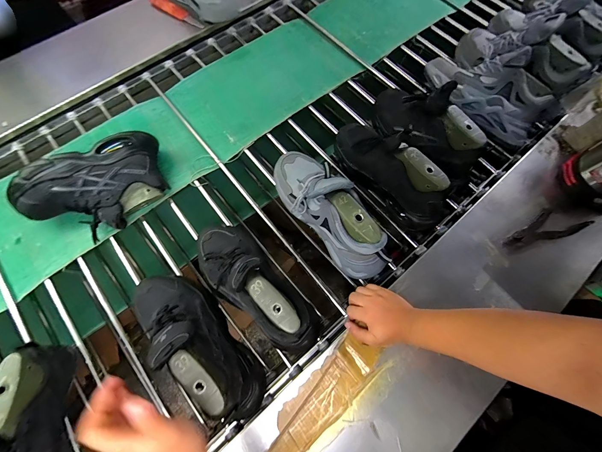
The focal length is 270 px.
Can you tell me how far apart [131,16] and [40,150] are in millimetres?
459

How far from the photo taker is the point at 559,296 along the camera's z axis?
0.66 metres

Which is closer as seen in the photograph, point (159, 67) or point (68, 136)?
point (68, 136)

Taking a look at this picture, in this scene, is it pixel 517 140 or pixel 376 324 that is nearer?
pixel 376 324

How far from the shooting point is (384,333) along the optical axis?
450mm

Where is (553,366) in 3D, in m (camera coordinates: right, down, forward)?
(0.258, 0.144, 0.279)

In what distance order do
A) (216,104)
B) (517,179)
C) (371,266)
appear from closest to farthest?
1. (371,266)
2. (517,179)
3. (216,104)

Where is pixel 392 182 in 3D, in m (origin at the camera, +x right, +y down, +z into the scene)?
(0.187, -0.088, 0.553)

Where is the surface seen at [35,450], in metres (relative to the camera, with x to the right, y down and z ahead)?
(-0.400, 0.337, 0.409)

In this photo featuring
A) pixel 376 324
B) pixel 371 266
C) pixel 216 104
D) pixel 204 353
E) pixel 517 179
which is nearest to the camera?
pixel 204 353

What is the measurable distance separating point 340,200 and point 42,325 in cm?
61.6

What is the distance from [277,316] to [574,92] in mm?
796

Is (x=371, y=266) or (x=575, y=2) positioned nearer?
(x=371, y=266)

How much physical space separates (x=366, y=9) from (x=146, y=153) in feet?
2.63

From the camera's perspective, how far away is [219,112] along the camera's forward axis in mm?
710

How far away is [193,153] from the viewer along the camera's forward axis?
25.95 inches

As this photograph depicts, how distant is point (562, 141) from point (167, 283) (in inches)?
36.77

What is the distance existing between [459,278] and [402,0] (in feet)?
3.06

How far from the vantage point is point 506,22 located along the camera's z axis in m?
0.76

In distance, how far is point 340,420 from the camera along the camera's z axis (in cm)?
44.2

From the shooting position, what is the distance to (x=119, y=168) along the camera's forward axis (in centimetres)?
55.4

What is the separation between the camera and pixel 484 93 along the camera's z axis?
647 mm

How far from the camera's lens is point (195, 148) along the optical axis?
26.16 inches
